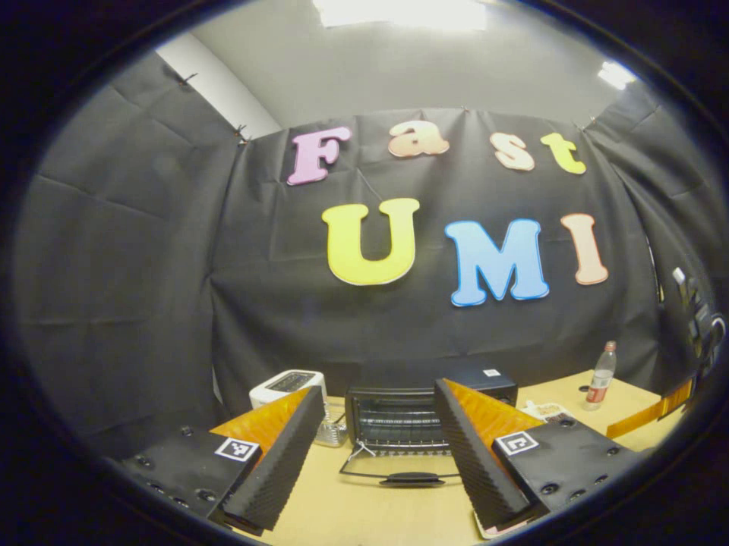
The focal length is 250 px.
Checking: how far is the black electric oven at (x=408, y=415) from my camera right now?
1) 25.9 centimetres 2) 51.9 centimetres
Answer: 2) 51.9 centimetres
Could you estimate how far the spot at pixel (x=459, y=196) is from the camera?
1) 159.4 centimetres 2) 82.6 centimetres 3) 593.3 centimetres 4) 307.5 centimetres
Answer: 2) 82.6 centimetres
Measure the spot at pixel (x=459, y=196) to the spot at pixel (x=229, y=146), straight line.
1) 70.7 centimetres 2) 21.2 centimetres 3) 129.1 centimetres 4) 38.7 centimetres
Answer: 3) 129.1 centimetres
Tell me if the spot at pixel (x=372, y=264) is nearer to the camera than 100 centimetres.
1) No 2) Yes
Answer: 2) Yes
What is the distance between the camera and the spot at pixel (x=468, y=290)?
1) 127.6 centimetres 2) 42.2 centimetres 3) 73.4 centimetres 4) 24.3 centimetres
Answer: 3) 73.4 centimetres
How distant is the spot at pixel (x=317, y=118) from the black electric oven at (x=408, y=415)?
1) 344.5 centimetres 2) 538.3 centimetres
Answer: 1) 344.5 centimetres
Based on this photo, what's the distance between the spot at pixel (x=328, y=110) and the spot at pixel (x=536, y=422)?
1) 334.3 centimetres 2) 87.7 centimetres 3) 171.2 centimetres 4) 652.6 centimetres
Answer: 1) 334.3 centimetres
